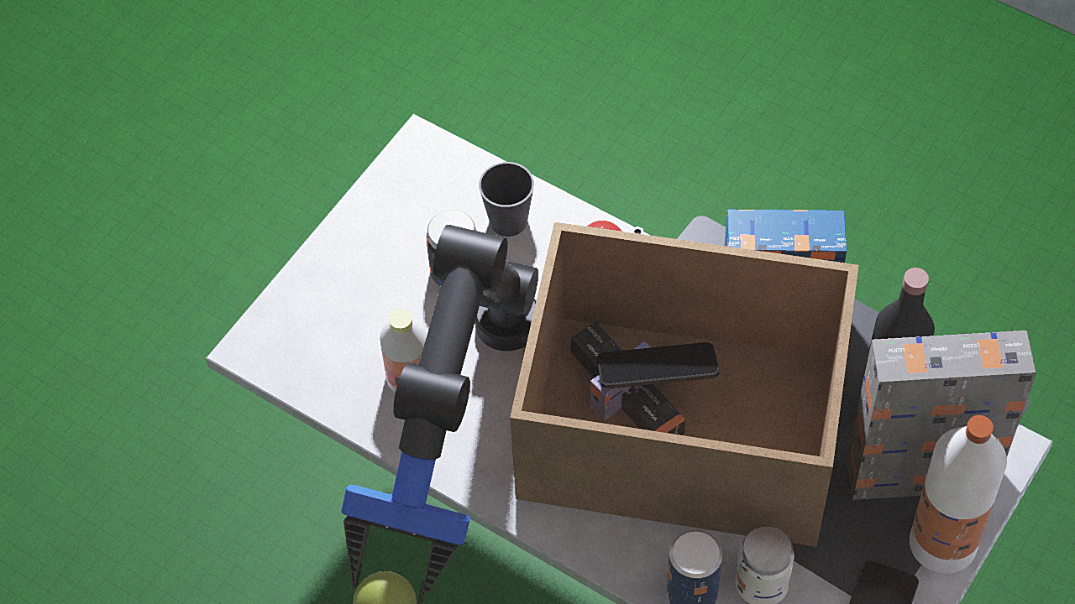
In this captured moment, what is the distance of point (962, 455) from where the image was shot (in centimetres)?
248.9

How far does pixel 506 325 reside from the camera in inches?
113.34

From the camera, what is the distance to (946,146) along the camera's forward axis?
3939 millimetres

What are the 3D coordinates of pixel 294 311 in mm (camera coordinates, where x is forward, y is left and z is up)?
(2946, 343, -14)

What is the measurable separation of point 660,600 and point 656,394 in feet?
0.930

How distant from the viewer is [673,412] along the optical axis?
279.2 centimetres

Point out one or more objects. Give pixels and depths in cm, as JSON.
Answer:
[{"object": "can", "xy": [694, 569], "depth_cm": 258.3}, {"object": "cup", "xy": [506, 196], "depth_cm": 301.7}]

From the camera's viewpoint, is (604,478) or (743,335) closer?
(604,478)

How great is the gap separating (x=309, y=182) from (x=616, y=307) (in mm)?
1208

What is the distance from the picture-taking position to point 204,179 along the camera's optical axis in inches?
155.05

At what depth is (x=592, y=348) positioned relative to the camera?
2.849 m

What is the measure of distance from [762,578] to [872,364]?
0.305 metres

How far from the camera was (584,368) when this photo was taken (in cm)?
287.8

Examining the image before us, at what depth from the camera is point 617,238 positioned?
273.1 cm

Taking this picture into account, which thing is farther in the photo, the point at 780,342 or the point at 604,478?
the point at 780,342

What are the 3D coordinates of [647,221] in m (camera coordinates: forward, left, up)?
(3.863, -0.204, 0.150)

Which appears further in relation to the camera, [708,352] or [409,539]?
[409,539]

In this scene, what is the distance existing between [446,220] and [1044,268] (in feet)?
4.502
